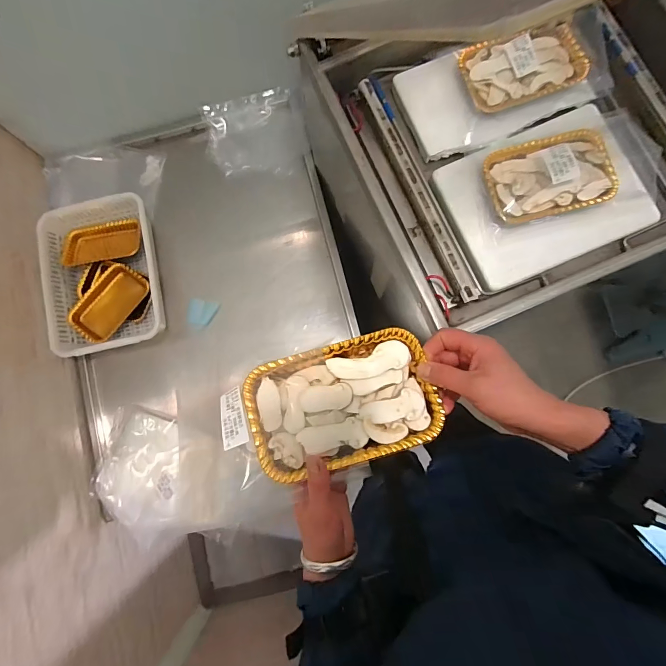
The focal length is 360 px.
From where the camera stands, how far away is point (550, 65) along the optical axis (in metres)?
0.582

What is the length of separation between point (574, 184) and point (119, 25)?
1.043 metres

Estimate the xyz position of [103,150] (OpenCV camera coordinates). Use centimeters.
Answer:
(-60.3, -47.9, 94.9)

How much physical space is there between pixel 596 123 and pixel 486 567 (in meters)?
0.659

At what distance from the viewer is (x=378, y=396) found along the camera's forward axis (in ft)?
1.266

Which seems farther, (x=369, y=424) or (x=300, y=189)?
(x=300, y=189)

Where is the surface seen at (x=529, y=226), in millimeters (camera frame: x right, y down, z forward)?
(303, -164, 568)

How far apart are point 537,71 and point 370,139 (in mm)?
273

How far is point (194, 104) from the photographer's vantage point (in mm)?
964

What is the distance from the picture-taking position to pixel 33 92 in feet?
2.703

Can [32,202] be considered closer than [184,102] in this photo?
Yes

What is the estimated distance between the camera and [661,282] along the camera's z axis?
121.9cm

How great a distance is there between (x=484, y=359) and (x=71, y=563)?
2.880 ft

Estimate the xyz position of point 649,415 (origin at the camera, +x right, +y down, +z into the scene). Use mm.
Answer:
(1164, 304, 1355)

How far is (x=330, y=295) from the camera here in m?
0.902

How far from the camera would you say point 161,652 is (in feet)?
2.832

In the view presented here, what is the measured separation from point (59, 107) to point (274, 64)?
1.733 feet

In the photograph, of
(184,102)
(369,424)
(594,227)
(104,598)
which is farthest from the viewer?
(184,102)

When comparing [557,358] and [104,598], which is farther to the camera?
[557,358]

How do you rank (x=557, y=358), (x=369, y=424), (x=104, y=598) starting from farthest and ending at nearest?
1. (x=557, y=358)
2. (x=104, y=598)
3. (x=369, y=424)

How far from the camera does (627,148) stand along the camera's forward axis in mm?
584

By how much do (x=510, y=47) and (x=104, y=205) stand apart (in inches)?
35.19

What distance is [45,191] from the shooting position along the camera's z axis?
90.7 centimetres
